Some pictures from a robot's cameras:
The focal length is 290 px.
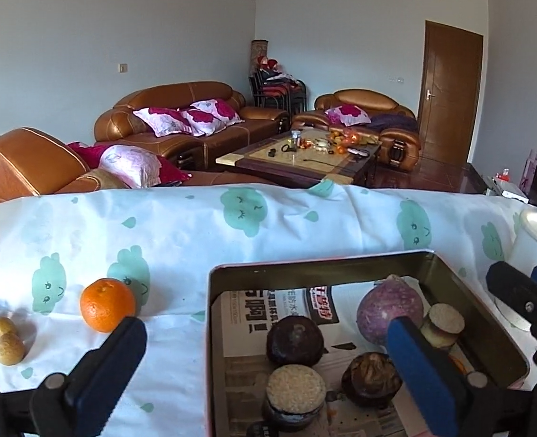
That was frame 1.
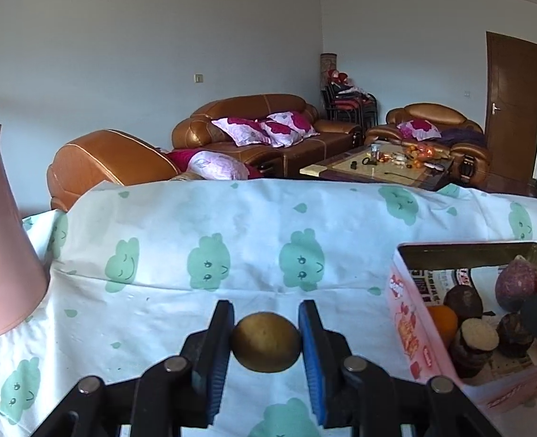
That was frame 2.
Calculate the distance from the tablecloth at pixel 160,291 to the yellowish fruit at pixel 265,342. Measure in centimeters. 19.5
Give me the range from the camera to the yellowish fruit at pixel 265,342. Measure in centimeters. 9.8
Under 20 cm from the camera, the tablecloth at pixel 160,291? no
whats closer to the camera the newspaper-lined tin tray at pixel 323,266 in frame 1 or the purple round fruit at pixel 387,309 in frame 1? purple round fruit
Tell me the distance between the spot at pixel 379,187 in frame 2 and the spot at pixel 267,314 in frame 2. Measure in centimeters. 25.6
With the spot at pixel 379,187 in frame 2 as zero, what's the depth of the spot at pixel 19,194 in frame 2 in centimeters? 122.1
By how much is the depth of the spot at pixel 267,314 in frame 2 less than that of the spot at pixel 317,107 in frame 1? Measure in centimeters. 367.5
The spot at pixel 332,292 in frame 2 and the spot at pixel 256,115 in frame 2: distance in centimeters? 288.1
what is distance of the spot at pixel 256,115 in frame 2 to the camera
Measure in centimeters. 288.8
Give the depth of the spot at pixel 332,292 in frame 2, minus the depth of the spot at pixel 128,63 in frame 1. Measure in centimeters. -206.0
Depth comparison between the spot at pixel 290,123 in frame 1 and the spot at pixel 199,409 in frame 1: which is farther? spot at pixel 290,123 in frame 1
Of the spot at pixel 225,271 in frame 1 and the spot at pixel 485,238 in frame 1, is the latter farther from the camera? yes
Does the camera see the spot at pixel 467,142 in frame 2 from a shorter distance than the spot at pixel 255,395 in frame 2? no
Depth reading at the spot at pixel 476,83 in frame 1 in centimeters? 307.3
